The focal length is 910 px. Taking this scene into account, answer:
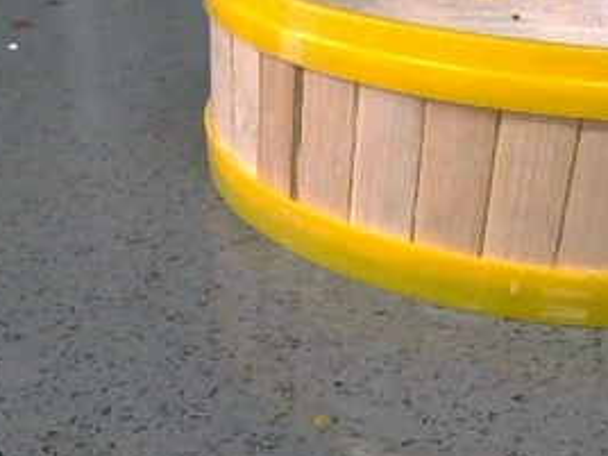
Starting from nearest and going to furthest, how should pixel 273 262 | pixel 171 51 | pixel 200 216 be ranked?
pixel 273 262 < pixel 200 216 < pixel 171 51

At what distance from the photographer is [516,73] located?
0.20m

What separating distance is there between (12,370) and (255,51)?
102mm

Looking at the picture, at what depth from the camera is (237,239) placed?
26.0 centimetres

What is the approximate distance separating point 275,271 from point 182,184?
0.06 meters

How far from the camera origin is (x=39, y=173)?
29.9cm

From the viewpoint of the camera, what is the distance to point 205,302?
0.751 feet

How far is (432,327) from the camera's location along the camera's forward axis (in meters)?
0.22

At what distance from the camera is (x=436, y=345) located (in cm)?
21.3

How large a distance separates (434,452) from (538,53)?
8.9cm

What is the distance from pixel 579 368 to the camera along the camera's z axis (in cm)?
20.6

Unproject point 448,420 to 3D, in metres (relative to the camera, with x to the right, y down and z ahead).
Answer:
(0.031, 0.041, 0.188)

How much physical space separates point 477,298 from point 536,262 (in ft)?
0.06

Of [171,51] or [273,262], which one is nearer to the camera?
[273,262]

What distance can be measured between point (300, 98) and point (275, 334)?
2.38 inches

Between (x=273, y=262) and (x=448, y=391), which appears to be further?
(x=273, y=262)

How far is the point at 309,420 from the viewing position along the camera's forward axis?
187mm

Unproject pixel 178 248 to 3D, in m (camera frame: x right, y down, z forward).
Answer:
(-0.035, 0.006, 0.255)

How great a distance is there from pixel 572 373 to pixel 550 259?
0.03 m

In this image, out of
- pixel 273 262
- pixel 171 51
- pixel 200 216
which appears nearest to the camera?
pixel 273 262

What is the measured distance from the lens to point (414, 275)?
229 millimetres

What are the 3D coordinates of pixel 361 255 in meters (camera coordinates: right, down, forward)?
(0.015, 0.007, 0.235)
